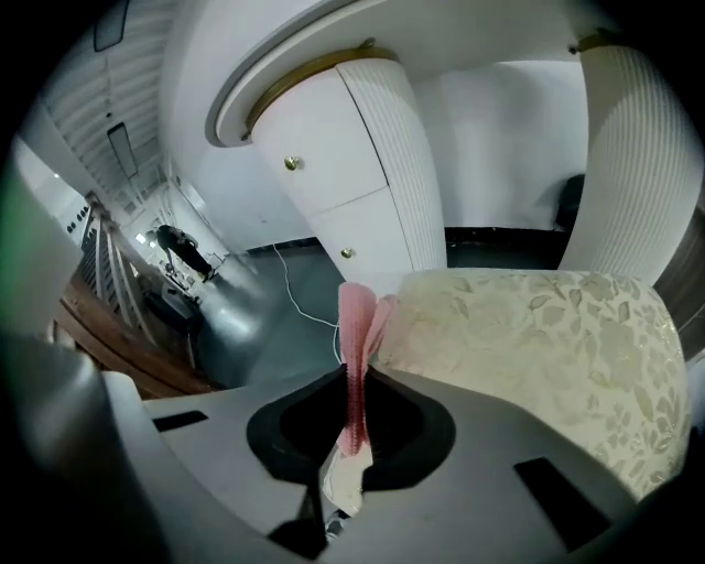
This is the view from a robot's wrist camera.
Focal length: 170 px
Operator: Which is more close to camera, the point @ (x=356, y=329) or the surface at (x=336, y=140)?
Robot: point @ (x=356, y=329)
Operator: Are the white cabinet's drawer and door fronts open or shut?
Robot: They are shut.
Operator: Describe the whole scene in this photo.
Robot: A gripper holds a pink, textured piece of fabric in front of a cushioned seat with a pale floral pattern. Behind it is a white desk or vanity with ribbed curved sides and round brass-coloured knobs. To the left, a person in dark clothes is bending over in a long room with a grey floor and a wooden railing.
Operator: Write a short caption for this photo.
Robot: A gripper holds up pink fabric beside a floral seat and a white piece of furniture.
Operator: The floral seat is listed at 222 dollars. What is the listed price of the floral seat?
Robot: 222 dollars
